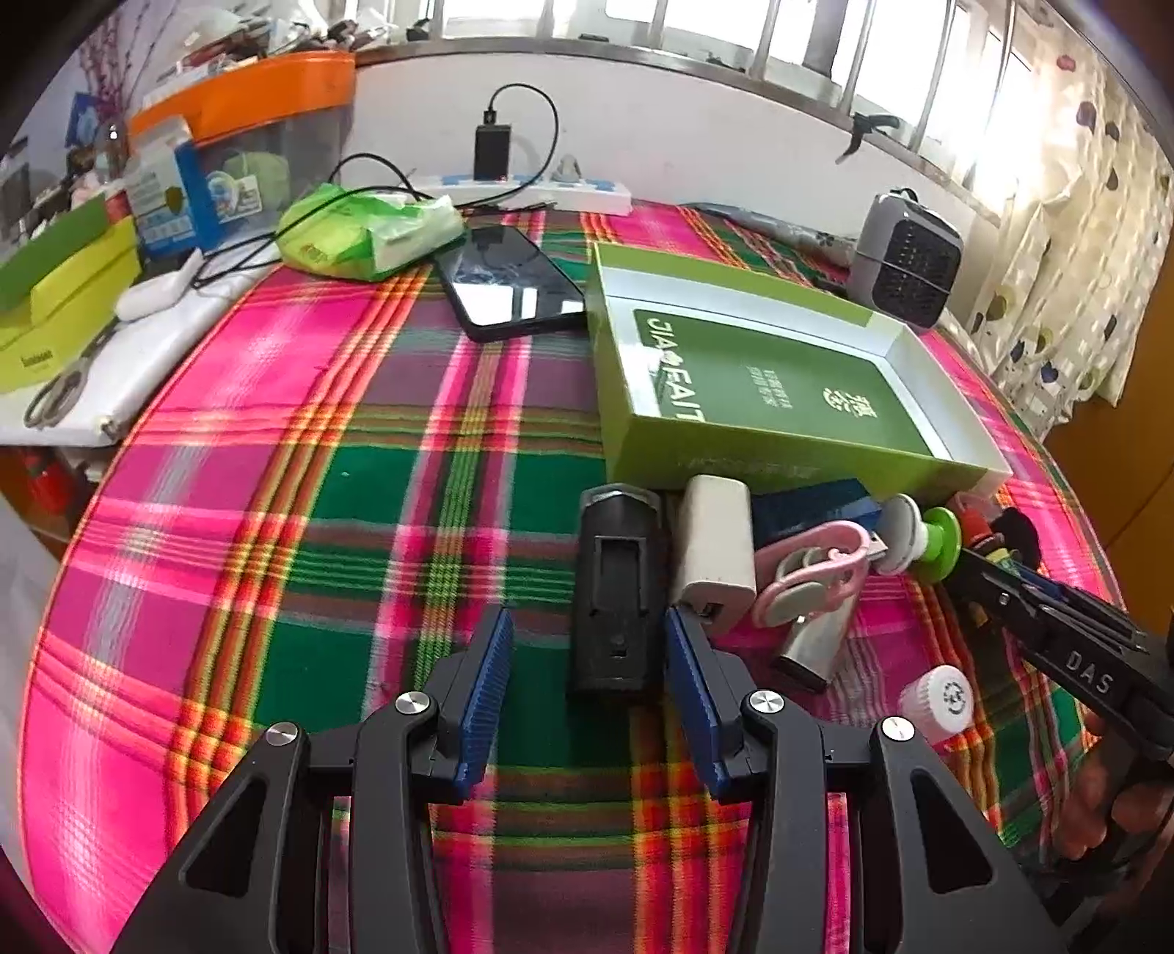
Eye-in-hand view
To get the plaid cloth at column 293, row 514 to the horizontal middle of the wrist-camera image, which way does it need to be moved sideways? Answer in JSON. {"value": "right"}
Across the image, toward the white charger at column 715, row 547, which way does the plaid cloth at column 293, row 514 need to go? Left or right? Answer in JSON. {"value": "right"}
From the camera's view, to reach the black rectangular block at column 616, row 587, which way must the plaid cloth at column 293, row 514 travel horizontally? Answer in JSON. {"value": "right"}
